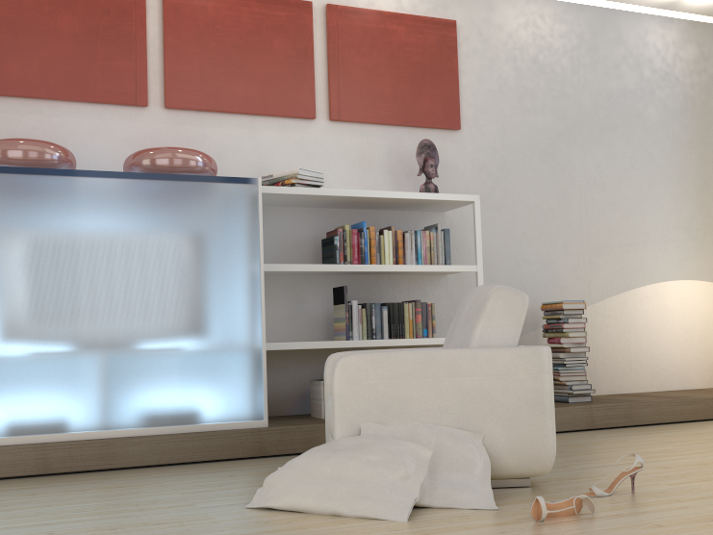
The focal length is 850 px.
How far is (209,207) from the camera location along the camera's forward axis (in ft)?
15.3

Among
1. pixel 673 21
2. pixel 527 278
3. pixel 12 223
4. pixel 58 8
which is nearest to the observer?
pixel 12 223

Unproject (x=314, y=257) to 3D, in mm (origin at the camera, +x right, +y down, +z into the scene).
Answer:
(-280, -66, 5626)

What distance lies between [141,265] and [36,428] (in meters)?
0.99

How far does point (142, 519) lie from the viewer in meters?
3.05

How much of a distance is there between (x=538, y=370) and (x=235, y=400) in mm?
1839

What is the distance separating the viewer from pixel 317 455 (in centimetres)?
323

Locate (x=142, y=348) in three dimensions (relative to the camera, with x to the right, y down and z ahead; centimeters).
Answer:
(-113, 43, 444)

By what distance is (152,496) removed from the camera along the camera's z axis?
350 centimetres

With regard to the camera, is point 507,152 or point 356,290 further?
point 507,152

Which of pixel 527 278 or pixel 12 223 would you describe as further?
pixel 527 278

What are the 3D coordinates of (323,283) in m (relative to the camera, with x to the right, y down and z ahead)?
(-0.22, 0.11, 5.64)

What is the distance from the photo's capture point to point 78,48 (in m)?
5.08

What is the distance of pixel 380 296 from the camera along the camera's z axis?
5803mm

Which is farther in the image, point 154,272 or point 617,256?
point 617,256

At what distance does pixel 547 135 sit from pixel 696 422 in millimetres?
2314

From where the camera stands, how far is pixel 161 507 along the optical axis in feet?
10.7

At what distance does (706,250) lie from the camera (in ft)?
23.2

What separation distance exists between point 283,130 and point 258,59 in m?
0.48

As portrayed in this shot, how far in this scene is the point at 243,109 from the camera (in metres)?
5.48

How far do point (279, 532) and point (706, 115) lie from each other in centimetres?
581

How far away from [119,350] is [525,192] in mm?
3326

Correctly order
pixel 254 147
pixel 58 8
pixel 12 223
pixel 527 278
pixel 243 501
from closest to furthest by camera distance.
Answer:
pixel 243 501 → pixel 12 223 → pixel 58 8 → pixel 254 147 → pixel 527 278
